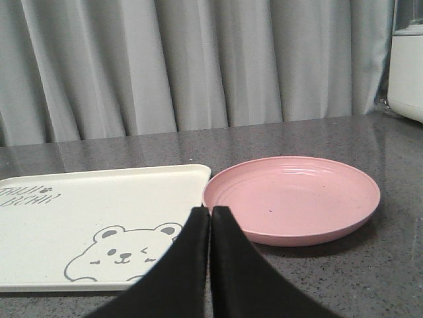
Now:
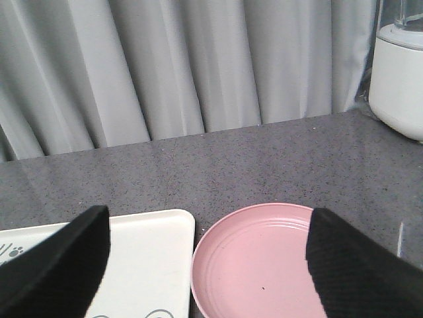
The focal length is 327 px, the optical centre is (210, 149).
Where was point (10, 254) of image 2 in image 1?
[41, 191]
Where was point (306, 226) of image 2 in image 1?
[317, 172]
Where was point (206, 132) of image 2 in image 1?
[229, 127]
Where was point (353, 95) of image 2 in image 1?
[373, 98]
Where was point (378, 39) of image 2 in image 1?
[394, 37]
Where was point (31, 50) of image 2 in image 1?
[85, 42]
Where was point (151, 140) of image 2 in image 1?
[178, 131]
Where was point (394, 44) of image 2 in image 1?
[409, 35]
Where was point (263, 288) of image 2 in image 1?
[270, 211]
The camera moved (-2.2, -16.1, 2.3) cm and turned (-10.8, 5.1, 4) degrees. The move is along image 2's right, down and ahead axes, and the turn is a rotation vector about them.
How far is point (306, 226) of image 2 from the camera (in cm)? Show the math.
Same point in image 1: (317, 172)
Lens distortion: small
Without the rotation = (317, 172) rotated by (10.8, -5.1, -4) degrees = (285, 104)
Parallax in y = 104 - 226 = -122 px
Pixels from centre = 104 - 149 = -45 px
Depth = (focal length * move down - pixels from centre * move ahead) / parallax = (327 * (-16.1) - (-45) * 2.3) / (-122) = (-5264.7 - (-103.5)) / (-122) = -5161.2 / (-122) = 42.3 cm
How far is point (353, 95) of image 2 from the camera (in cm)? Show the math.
Same point in image 1: (373, 98)
Lens distortion: small
Without the rotation = (373, 98) rotated by (10.8, -5.1, -4) degrees = (339, 25)
Parallax in y = 25 - 95 = -70 px
Pixels from centre = 25 - 149 = -124 px
Depth = (focal length * move down - pixels from centre * move ahead) / parallax = (327 * (-16.1) - (-124) * 2.3) / (-70) = (-5264.7 - (-285.2)) / (-70) = -4979.5 / (-70) = 71.1 cm
